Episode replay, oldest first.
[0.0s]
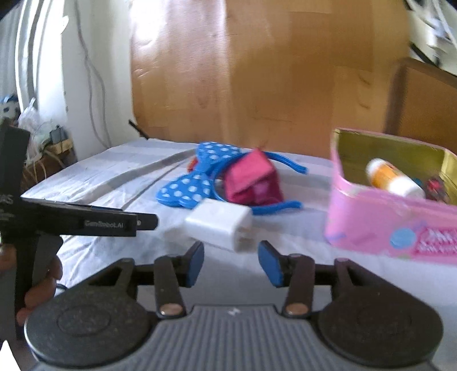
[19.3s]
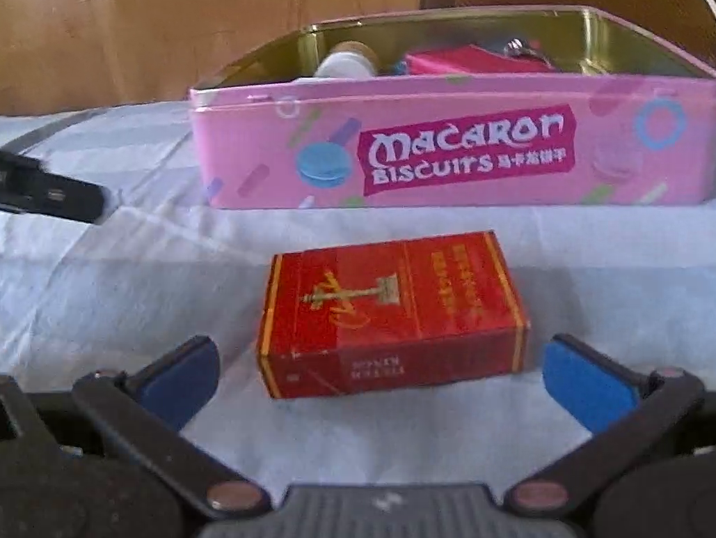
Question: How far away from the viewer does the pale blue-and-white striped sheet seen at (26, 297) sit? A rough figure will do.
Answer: 0.23 m

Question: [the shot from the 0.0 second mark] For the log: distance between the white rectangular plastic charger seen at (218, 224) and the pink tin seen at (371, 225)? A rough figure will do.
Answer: 0.15 m

